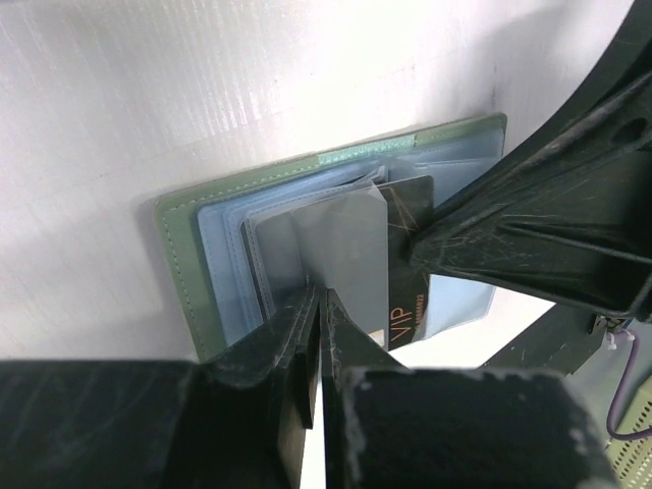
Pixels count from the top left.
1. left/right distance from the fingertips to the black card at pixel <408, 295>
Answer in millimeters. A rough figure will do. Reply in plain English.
Looks like 41 millimetres to the right.
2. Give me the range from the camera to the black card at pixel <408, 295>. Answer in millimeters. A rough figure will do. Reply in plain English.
It's 183 millimetres away.
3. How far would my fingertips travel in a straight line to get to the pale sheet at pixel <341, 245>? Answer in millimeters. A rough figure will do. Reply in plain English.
About 20 millimetres from the pale sheet at pixel <341, 245>.
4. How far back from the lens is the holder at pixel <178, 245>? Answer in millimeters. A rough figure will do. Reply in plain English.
I'd say 126 millimetres.
